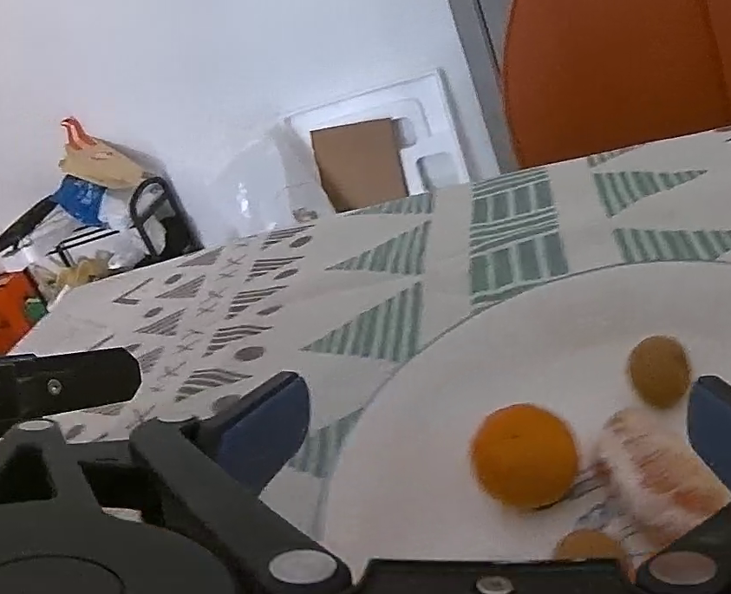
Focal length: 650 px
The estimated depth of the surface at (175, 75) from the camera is 1755 mm.
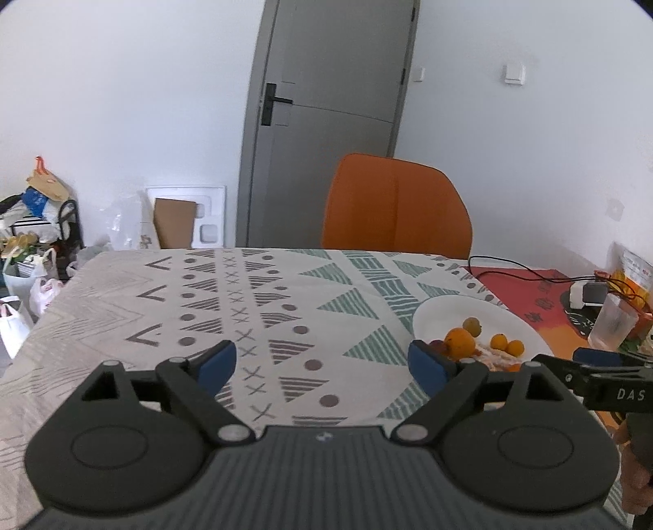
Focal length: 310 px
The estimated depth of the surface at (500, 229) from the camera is 994 mm.
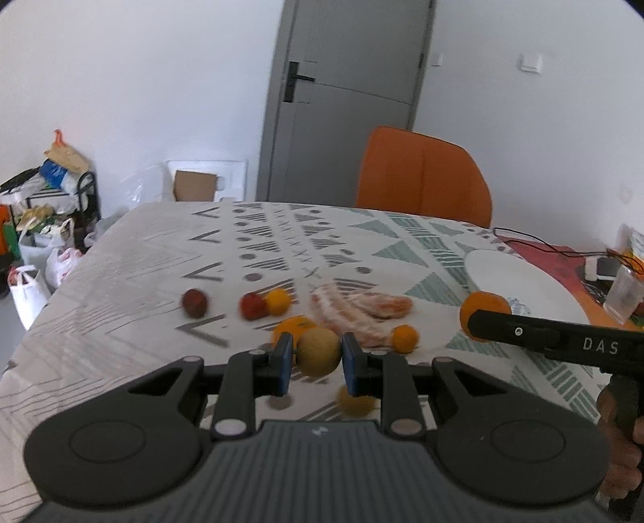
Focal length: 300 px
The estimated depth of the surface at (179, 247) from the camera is 333 mm.
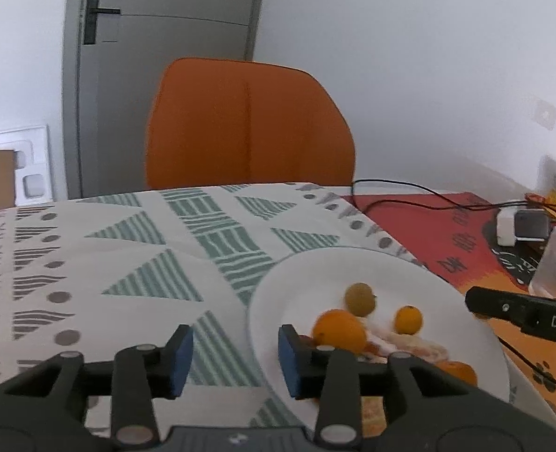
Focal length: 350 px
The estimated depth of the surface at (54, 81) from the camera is 1135 mm.
